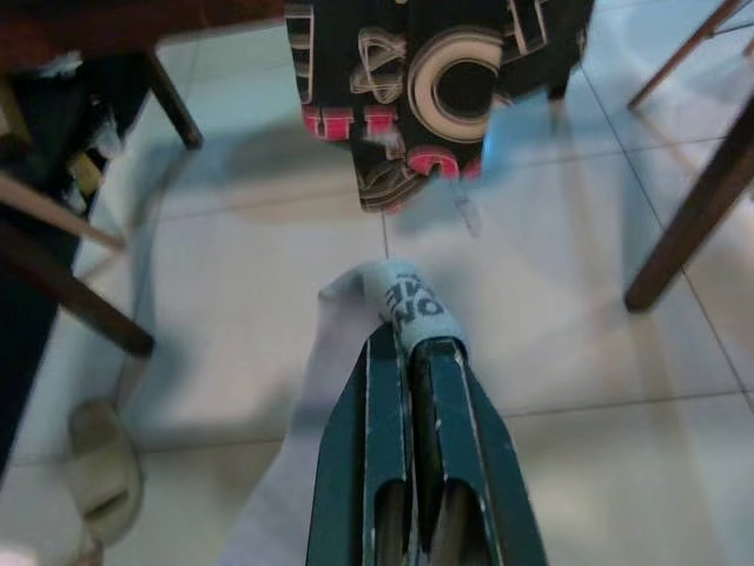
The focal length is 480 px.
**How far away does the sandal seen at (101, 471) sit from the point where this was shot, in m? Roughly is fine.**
about 0.81 metres

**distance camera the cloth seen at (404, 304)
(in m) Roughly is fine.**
about 0.10 metres

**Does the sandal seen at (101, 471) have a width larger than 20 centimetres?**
no

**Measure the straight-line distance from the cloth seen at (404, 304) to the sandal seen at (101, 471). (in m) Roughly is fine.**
about 0.92 metres

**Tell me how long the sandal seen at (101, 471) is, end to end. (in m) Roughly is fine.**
about 0.26 metres

